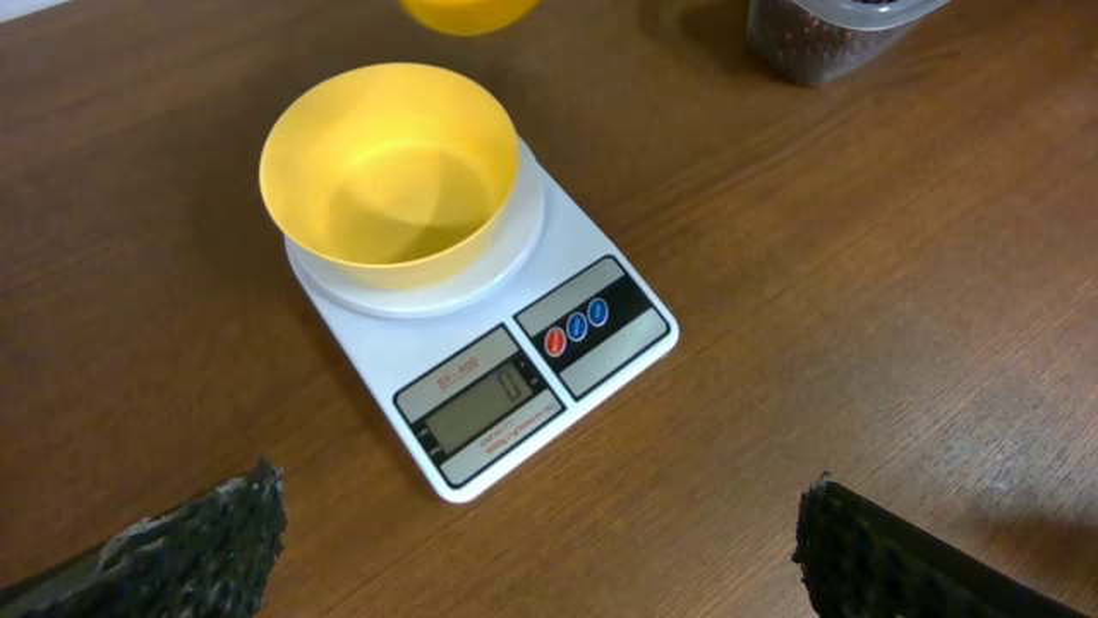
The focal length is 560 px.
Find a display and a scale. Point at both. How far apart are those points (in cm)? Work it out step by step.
Display: at (501, 392), depth ≈ 28.1 cm
Scale: at (493, 352), depth ≈ 28.7 cm
Difference across the image ≈ 2.0 cm
Depth difference = 28.7 − 28.1 = 0.6 cm
Total distance = √(difference across the image² + depth difference²) = √(2.0² + 0.6²) = 2.1 cm
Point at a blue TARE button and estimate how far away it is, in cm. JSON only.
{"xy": [596, 309], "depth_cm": 30.3}
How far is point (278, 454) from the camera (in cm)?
28.1
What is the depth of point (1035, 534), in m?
0.282
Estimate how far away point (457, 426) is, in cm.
27.2
